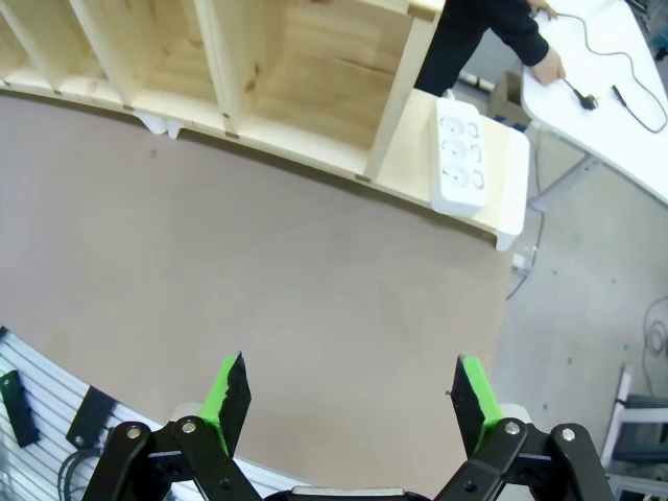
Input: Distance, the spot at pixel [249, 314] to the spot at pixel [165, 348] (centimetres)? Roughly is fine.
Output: Around 13 centimetres.
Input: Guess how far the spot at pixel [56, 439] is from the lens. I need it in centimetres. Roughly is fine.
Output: Roughly 51 centimetres.
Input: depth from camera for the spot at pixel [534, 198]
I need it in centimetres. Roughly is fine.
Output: 112 centimetres or so.
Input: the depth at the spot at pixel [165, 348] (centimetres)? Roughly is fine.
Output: The depth is 46 centimetres.
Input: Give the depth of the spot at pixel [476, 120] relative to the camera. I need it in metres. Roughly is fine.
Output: It's 0.51 metres away.
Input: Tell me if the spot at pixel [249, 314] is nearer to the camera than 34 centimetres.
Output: nope
